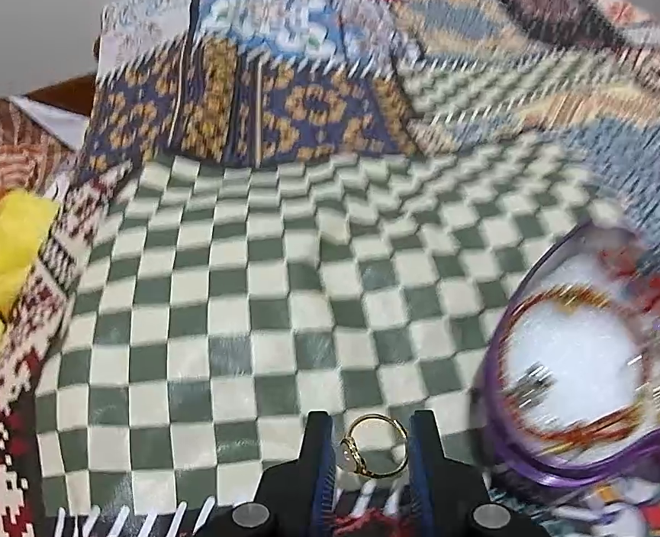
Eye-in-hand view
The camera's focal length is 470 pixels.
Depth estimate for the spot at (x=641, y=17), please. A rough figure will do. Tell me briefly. I'd estimate 488 mm.
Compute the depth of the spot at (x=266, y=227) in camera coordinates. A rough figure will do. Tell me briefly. Approximately 194 mm.
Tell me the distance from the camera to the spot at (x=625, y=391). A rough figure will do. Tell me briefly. The camera is 123 mm from the spot at (x=625, y=391).
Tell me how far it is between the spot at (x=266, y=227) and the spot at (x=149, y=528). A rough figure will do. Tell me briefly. It's about 124 mm.
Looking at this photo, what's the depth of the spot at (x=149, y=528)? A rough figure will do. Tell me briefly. Depth: 124 mm.
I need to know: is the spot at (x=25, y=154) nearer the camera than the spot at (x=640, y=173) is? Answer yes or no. no
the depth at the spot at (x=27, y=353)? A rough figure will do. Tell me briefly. Maybe 171 mm.
